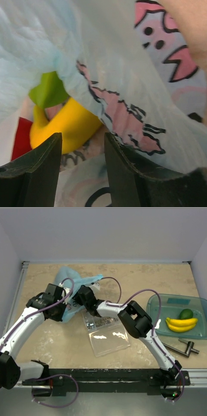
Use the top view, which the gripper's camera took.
| the green fruit at (46, 90) L/R of the gripper | left |
| the red fruit at (22, 138) left/right from fingers | left: 7.2 cm |
| fingertip plane to the green fruit at (46, 90) | 5.0 cm |
| fingers to the yellow banana at (70, 123) forward along the gripper's pointing direction | 1.5 cm |
